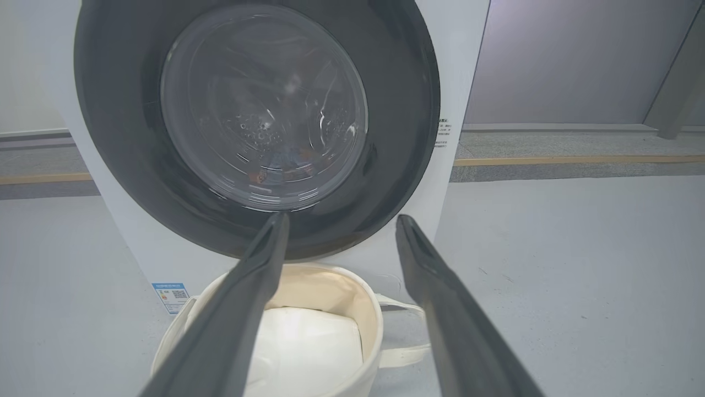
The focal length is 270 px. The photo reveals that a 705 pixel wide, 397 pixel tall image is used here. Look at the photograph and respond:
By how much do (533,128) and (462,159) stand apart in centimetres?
66.2

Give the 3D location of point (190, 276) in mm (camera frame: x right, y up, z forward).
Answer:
(-327, -172, 539)

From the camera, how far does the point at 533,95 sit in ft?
4.70

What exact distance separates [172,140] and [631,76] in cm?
222.3

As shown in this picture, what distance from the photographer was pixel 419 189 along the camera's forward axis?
47.9 cm

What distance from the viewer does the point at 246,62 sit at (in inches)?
14.65

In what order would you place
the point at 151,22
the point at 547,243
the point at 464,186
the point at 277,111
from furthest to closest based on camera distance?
the point at 464,186 > the point at 547,243 > the point at 277,111 > the point at 151,22

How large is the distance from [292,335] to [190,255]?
24.9 cm

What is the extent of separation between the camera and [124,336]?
1.946ft

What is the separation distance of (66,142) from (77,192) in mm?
369

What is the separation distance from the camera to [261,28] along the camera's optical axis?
1.137ft

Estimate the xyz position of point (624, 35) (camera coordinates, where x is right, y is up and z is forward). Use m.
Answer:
(1.436, 0.825, 1.315)

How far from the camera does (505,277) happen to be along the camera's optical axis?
772 millimetres

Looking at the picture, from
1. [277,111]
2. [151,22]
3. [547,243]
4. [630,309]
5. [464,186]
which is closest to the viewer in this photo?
[151,22]

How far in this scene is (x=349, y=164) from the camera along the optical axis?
1.458ft

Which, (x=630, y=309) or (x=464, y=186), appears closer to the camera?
(x=630, y=309)

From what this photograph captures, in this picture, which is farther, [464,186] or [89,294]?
[464,186]

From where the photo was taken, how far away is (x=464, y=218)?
1.01 m

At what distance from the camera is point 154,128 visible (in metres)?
0.39

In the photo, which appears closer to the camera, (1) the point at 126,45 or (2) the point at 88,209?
(1) the point at 126,45

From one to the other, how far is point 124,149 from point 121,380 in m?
0.49

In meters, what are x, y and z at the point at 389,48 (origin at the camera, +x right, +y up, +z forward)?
(0.048, 0.178, 0.333)

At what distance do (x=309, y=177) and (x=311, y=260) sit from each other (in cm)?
16.0
